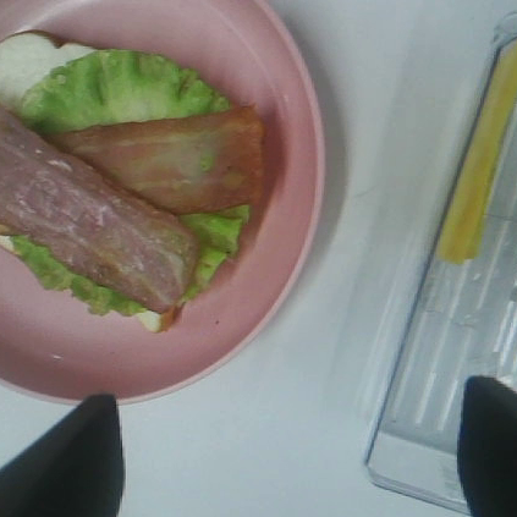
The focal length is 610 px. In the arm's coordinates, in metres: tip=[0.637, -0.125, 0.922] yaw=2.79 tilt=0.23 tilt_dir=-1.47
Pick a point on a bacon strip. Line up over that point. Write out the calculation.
Bacon strip: at (36, 190)
Where the gripper would land: (307, 277)
Offset right in the picture ≈ -0.120 m
Offset up in the picture ≈ 0.041 m
Picture right, in the arm's axes = (cos(yaw), sin(yaw)) = (cos(2.79), sin(2.79)) = (-0.939, 0.344)
Picture up, in the arm's axes = (-sin(yaw), cos(yaw)) = (-0.344, -0.939)
Move = offset right · picture right + offset up · picture up = -0.120 · (-0.939, 0.344) + 0.041 · (-0.344, -0.939) = (0.099, -0.080) m
New position = tip + move = (0.637, -0.125) + (0.099, -0.080) = (0.736, -0.205) m
Length of the move = √(0.099² + (-0.080)²) = 0.127 m
Lined up before moving (within 0.02 m)? 0.127 ≥ 0.02, so no
